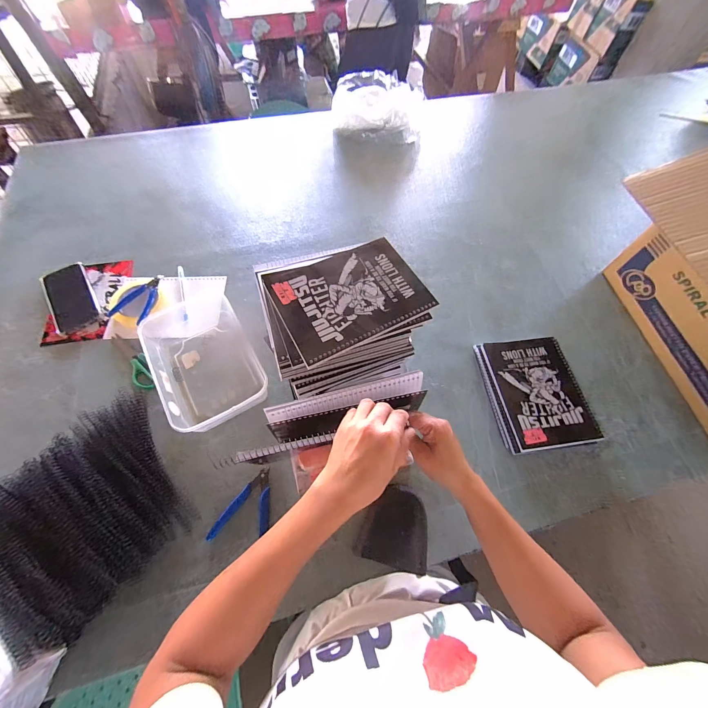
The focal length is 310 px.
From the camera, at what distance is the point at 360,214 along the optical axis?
30.88 inches

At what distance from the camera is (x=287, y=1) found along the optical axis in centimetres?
162.7

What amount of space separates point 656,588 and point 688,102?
1.856 m

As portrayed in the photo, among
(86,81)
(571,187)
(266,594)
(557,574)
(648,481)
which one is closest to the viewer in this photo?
(266,594)

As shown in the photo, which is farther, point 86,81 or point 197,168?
point 86,81

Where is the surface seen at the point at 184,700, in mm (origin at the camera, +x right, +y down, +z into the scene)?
(-127, 261, 235)

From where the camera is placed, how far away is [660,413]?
572 mm

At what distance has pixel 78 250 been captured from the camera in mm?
707

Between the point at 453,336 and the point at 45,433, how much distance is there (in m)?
0.733

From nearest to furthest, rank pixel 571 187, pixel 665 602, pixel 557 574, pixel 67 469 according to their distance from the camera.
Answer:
pixel 557 574, pixel 67 469, pixel 571 187, pixel 665 602

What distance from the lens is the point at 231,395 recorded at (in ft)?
1.832

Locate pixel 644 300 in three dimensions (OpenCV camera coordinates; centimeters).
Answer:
(58.9, -10.8, 63.5)

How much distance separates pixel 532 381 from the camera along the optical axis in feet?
1.856

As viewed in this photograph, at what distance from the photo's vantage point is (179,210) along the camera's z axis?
2.596 feet

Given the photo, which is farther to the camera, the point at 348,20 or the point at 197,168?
the point at 348,20

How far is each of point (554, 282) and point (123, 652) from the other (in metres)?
0.978

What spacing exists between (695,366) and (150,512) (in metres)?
0.938

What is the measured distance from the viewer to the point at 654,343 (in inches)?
24.43

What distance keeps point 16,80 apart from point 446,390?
2566mm

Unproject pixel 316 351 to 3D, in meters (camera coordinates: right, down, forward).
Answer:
(-0.046, -0.003, 0.388)

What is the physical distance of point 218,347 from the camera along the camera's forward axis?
0.604m

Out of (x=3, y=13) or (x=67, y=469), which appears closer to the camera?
(x=67, y=469)

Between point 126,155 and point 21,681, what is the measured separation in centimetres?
113.0
